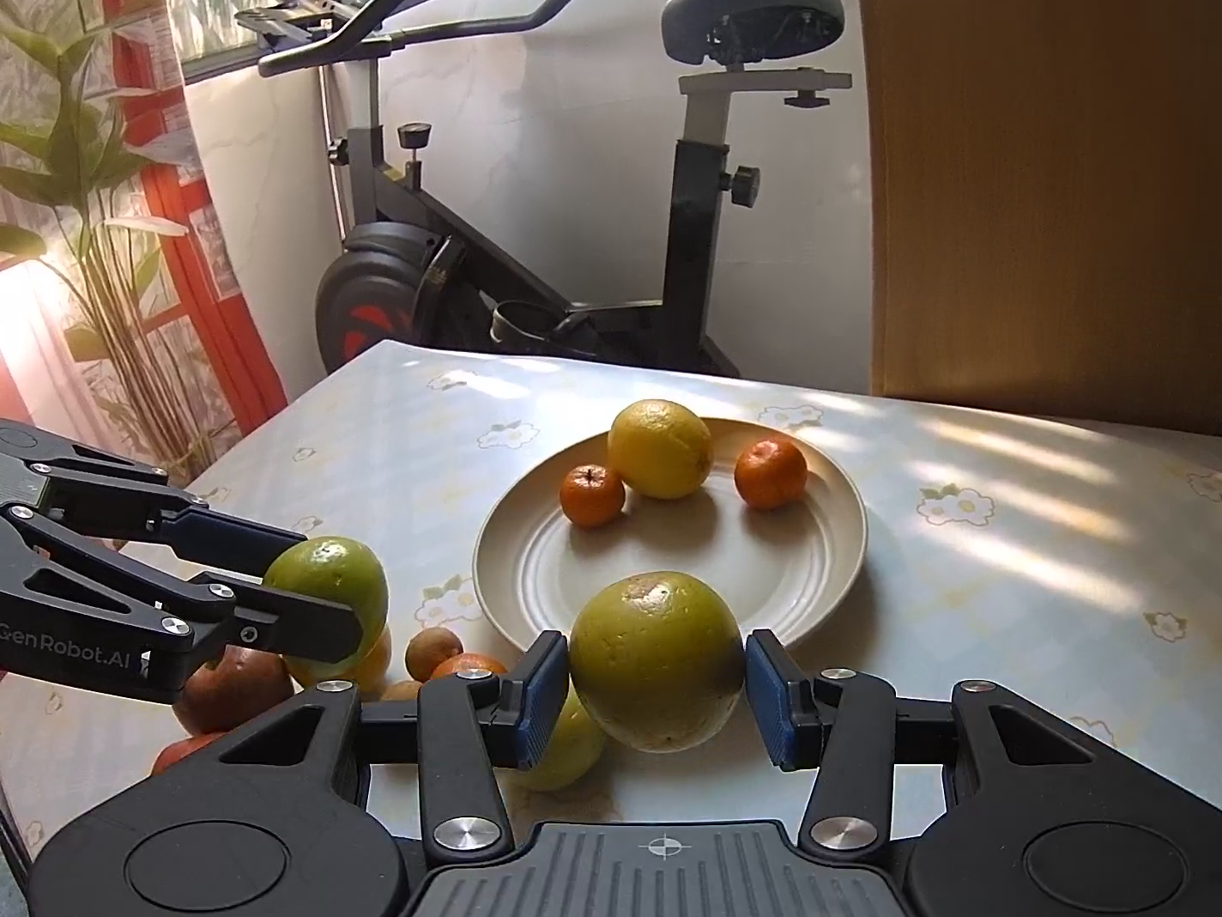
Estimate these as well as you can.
**If the image were rotated 180 degrees, which side of the small round brown fruit at (x=431, y=645) would the tangerine at (x=770, y=470) be on, right or left?**
left

**Would a left-to-right scan of this photo reach the tangerine at (x=770, y=470) before the small round brown fruit at (x=431, y=645)?**
no

